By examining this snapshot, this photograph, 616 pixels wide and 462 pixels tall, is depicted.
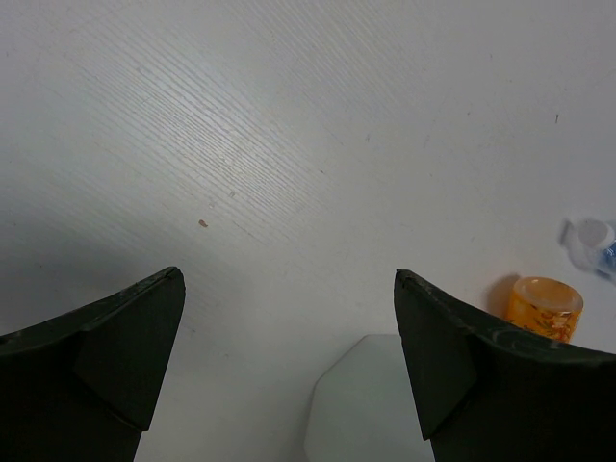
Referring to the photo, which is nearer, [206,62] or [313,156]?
[206,62]

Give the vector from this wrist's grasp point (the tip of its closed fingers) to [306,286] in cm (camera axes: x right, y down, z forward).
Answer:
(1.0, 2.6, 16.1)

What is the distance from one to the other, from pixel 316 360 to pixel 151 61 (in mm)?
259

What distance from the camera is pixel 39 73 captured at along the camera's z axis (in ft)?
0.696

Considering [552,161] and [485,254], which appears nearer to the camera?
[485,254]

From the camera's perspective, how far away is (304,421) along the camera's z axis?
33.1 centimetres

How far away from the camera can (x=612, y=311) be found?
540 mm

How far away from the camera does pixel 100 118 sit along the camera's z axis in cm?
22.8

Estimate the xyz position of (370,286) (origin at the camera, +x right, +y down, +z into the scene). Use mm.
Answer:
(62, 46, 339)

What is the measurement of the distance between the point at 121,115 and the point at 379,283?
244 millimetres

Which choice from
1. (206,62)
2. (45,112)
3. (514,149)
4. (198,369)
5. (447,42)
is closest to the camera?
(45,112)

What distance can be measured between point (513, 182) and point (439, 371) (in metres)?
0.370

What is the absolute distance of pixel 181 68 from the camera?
0.244 metres

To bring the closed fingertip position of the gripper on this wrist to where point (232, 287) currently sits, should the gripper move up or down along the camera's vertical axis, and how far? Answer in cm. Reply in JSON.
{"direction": "down", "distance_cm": 2.3}

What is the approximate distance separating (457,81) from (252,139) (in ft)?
0.684

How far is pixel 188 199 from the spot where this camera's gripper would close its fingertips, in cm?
13.7

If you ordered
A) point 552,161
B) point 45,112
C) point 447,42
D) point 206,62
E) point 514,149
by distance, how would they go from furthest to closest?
point 552,161
point 514,149
point 447,42
point 206,62
point 45,112

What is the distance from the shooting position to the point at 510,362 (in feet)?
0.216

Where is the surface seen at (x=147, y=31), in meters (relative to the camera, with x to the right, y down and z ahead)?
(-0.095, -0.126, 0.232)

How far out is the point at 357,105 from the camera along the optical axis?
0.305m

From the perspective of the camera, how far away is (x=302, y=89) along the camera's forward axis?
0.282 meters

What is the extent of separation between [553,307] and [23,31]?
1.582ft

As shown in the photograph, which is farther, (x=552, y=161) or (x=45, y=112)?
(x=552, y=161)

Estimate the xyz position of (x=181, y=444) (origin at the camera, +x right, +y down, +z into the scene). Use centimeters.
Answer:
(-9.0, 15.9, 28.4)

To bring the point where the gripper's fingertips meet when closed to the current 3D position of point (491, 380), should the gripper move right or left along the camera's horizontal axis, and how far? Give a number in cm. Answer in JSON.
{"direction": "right", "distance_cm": 4.2}

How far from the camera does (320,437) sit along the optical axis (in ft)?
1.008

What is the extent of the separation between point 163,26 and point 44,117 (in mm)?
90
